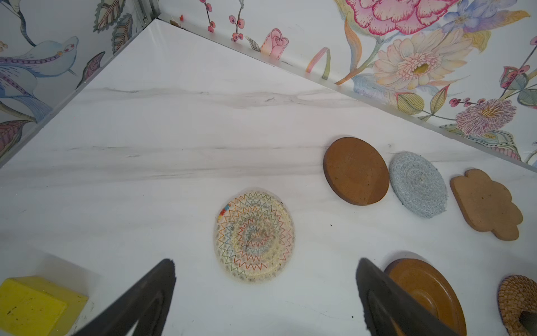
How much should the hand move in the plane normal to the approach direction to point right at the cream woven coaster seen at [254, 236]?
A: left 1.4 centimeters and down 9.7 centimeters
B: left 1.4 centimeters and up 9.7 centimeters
A

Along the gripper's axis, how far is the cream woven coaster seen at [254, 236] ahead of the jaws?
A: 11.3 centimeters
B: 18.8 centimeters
A

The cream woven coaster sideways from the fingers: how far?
Left 1.4 centimeters

